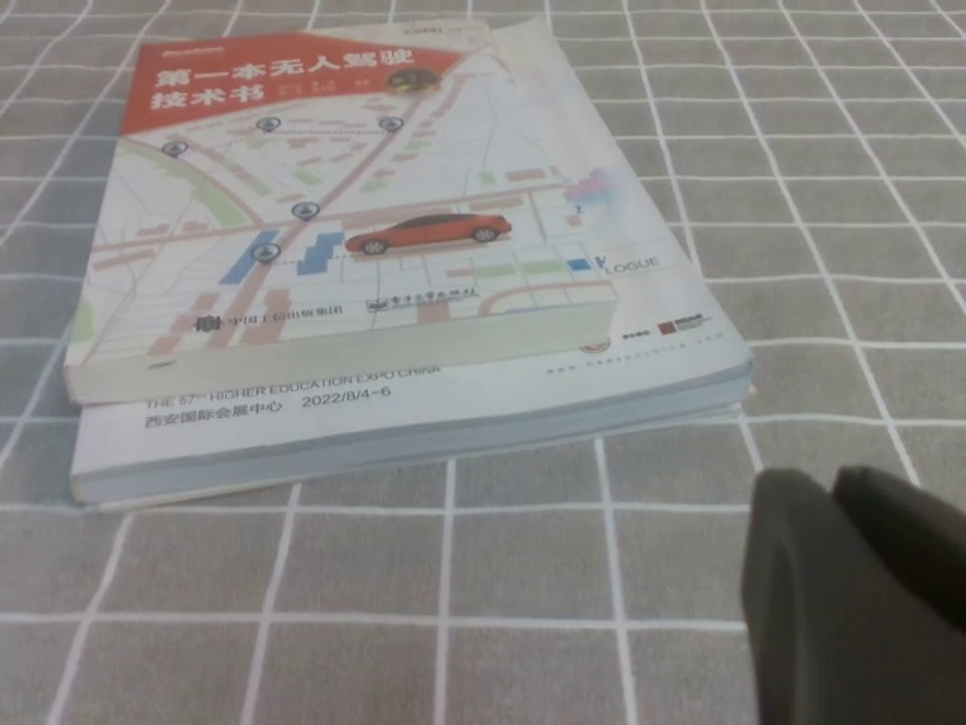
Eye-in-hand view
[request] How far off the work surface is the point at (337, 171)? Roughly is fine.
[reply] approx. 3 cm
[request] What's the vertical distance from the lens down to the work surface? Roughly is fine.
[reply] approx. 22 cm
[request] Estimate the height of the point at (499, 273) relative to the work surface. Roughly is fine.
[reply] approx. 4 cm
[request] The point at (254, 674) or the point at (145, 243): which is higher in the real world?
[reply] the point at (145, 243)
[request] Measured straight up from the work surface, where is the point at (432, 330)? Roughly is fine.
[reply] approx. 3 cm
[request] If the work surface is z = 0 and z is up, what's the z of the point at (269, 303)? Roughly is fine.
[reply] approx. 3 cm
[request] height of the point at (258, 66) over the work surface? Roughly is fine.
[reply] approx. 4 cm
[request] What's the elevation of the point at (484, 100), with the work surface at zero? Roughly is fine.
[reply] approx. 4 cm
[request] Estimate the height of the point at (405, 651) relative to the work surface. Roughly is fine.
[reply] approx. 0 cm
